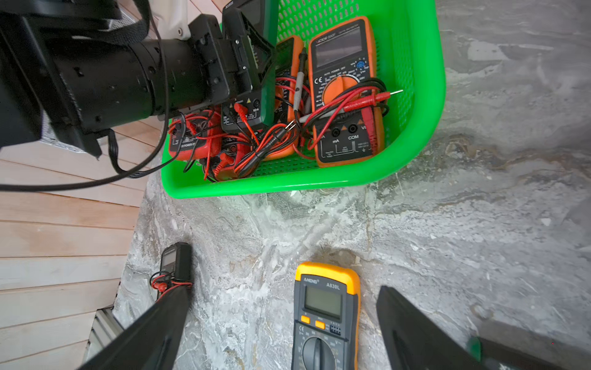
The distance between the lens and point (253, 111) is 260mm.
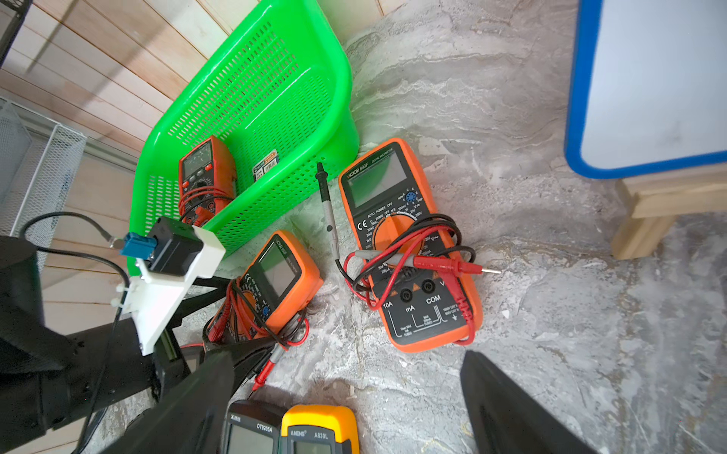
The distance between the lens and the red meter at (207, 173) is 379mm.
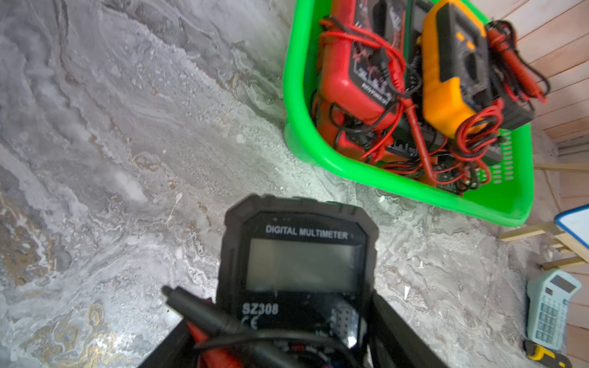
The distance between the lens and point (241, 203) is 77mm.
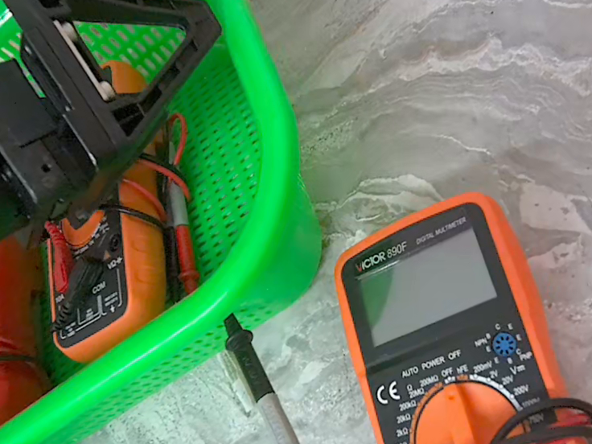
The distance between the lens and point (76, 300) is 299mm.
